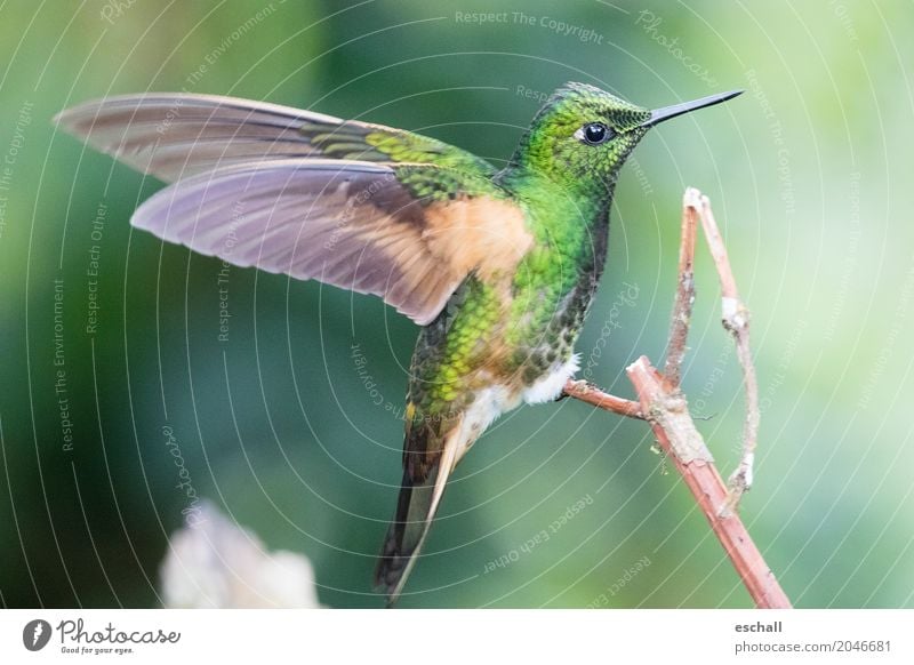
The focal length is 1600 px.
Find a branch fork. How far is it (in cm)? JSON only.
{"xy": [678, 414], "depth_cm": 28.3}
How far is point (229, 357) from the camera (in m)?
0.32
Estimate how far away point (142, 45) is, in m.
0.31
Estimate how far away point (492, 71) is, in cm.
31.6
